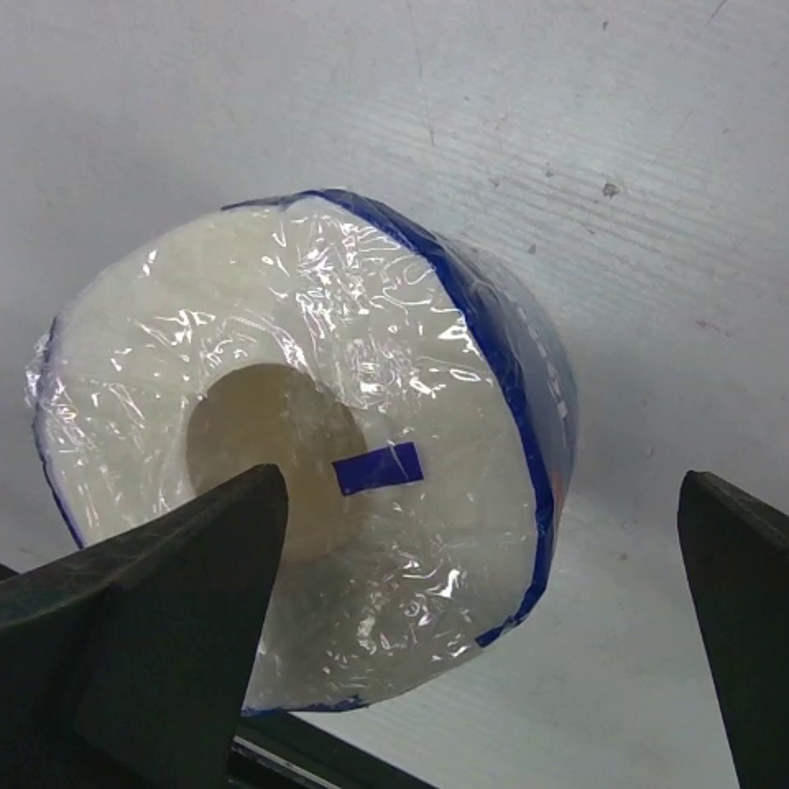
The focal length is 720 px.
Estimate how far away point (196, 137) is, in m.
0.251
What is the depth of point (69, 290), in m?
0.266
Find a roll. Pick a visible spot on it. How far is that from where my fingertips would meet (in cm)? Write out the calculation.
Where the fingertips would meet: at (479, 481), depth ≈ 14.9 cm
Roll: at (308, 341), depth ≈ 13.4 cm
Ahead = object depth - fingertip depth = 13.4 - 14.9 = -1.5 cm
Right of the fingertips ≈ -3.2 cm
Down from the fingertips ≈ -2.8 cm
Distance = √(ahead² + right² + down²) = √((-1.5)² + (-3.2)² + (-2.8)²) = 4.5 cm
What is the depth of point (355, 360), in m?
0.132
